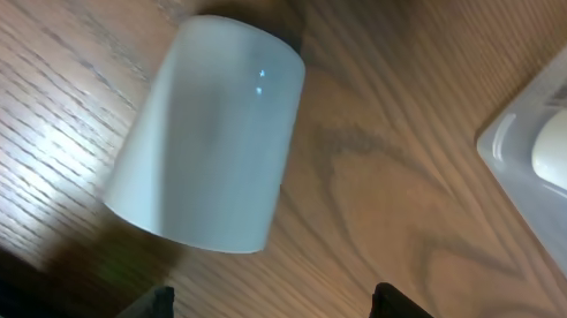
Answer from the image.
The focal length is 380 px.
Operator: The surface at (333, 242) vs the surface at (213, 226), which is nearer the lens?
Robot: I'd say the surface at (213, 226).
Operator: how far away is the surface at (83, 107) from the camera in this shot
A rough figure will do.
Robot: Approximately 18 cm.
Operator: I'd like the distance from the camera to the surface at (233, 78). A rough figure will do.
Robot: Roughly 16 cm.
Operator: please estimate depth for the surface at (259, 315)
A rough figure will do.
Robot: Estimated at 24 cm.
